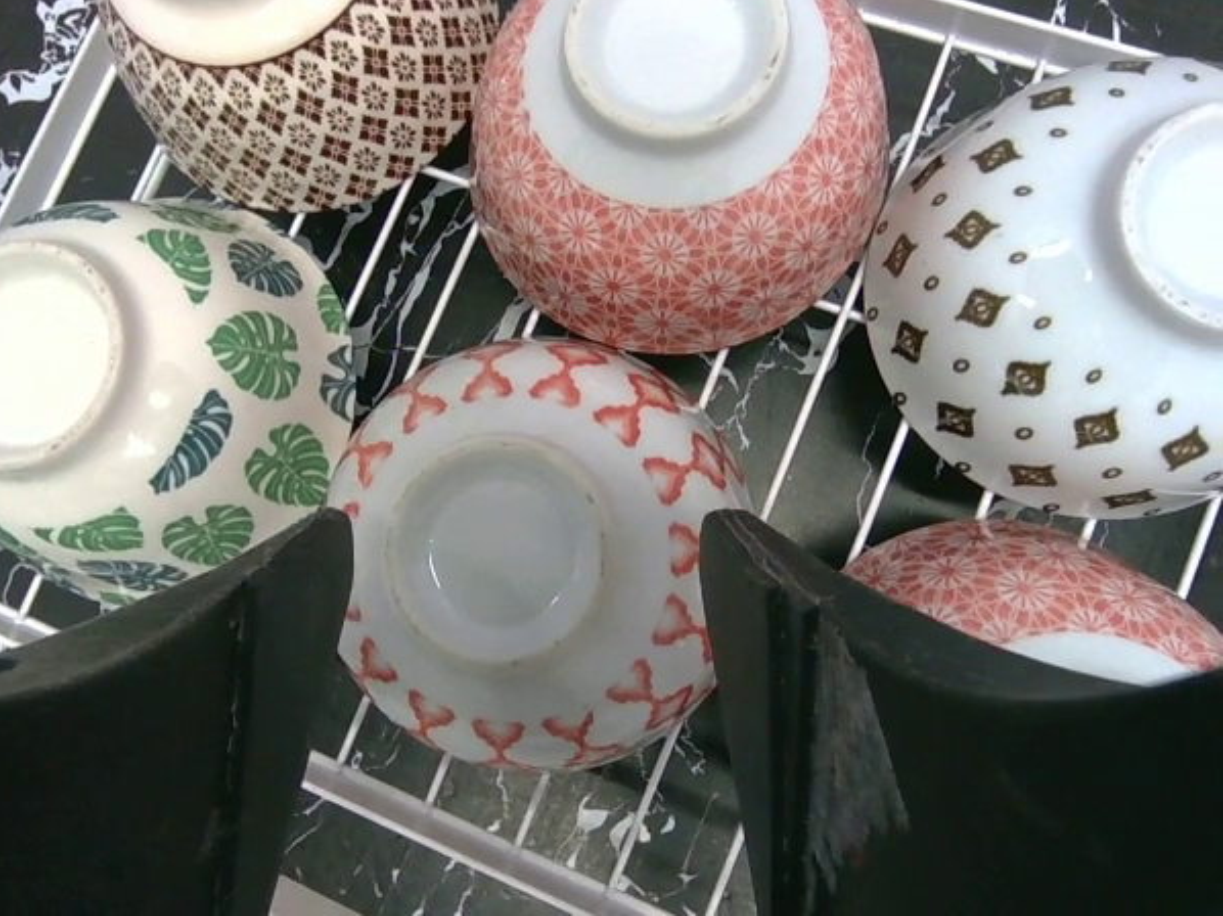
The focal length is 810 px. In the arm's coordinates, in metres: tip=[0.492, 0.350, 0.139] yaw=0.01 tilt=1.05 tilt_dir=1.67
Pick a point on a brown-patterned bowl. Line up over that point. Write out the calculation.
Brown-patterned bowl: at (303, 68)
Where the gripper would land: (540, 527)
Offset right in the picture ~ -0.062 m
Offset up in the picture ~ 0.114 m
Picture right, in the arm's axes = (cos(yaw), sin(yaw)) = (cos(0.01), sin(0.01)) = (1.000, 0.010)
Picture up, in the arm's axes = (-sin(yaw), cos(yaw)) = (-0.010, 1.000)
Move = offset right * picture right + offset up * picture up = -0.062 * (1.000, 0.010) + 0.114 * (-0.010, 1.000) = (-0.063, 0.113) m
Goal = tip + move = (0.492, 0.350) + (-0.063, 0.113) = (0.429, 0.463) m
Distance to move = sqrt((-0.063)**2 + 0.113**2) = 0.129 m
Lined up before moving (within 0.02 m)? 0.129 >= 0.02, so no
